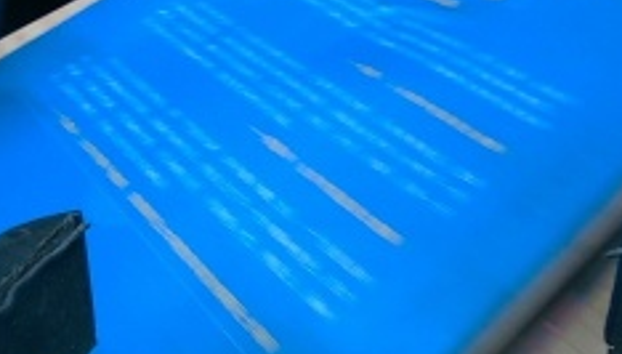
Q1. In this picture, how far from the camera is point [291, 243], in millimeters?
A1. 136

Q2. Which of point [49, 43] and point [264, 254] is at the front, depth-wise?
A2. point [264, 254]

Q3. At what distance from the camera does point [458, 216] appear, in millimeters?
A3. 135

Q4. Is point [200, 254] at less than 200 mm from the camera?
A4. Yep

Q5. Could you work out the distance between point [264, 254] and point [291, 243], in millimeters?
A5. 7

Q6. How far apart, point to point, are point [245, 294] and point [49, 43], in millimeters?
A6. 122

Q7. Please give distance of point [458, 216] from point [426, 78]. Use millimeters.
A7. 46

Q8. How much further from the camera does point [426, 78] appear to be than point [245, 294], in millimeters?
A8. 32

